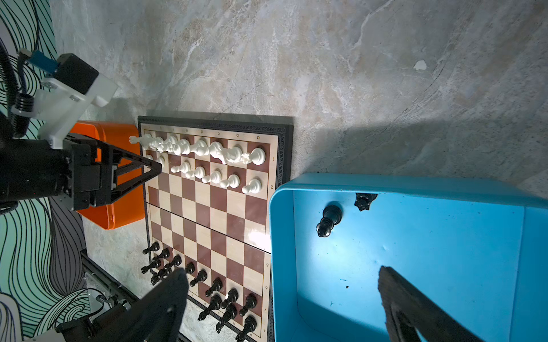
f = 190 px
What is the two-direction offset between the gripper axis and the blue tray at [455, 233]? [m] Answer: In the gripper's frame, pointing the fingers straight at the blue tray at [455, 233] calls for a shift of 0.145 meters right and 0.029 meters down.
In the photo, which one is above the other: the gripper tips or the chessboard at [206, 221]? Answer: The chessboard at [206, 221] appears above the gripper tips in the photo.
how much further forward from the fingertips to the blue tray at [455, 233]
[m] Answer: That'd be 0.056 meters.
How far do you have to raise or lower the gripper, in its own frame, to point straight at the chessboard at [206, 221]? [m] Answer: In the gripper frame, the vertical correction needed to align with the chessboard at [206, 221] is 0.106 meters down.
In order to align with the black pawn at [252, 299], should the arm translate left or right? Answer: Left.
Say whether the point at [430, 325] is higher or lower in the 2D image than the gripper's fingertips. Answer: In the 2D image, the point at [430, 325] appears lower than the gripper's fingertips.
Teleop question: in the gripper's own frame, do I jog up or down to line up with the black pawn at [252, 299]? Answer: In the gripper's own frame, the vertical direction toward the black pawn at [252, 299] is down.
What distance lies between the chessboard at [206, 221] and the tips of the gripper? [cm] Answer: I estimate 22.0 centimeters.
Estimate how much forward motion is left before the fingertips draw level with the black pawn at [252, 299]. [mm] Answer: 94 millimeters along the approach axis.
